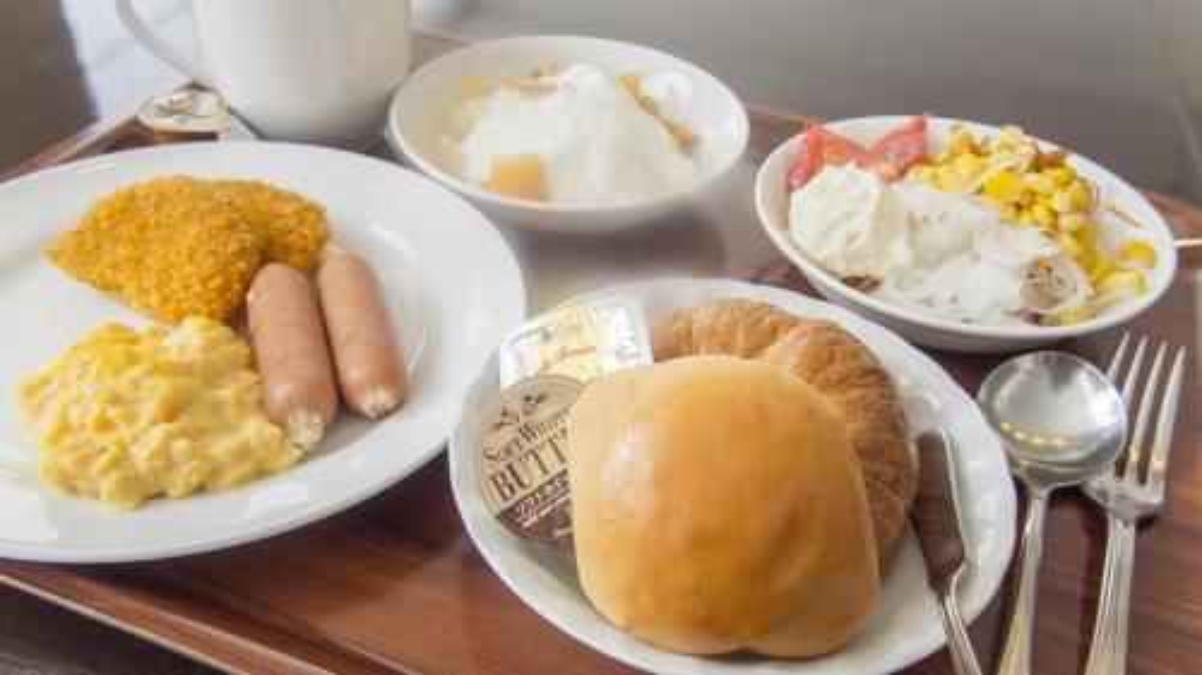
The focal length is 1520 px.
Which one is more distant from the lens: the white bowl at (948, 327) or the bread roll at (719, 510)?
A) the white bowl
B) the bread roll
A

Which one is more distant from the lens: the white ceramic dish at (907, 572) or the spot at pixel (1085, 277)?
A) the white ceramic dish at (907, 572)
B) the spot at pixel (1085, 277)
B

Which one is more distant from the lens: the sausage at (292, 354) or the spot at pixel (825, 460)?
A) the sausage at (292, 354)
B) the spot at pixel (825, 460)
A

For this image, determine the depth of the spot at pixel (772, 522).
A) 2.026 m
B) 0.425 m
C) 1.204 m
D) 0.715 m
B

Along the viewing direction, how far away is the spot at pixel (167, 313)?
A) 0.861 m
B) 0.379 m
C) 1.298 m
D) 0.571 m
D

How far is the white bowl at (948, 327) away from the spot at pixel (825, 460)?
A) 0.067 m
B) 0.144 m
B

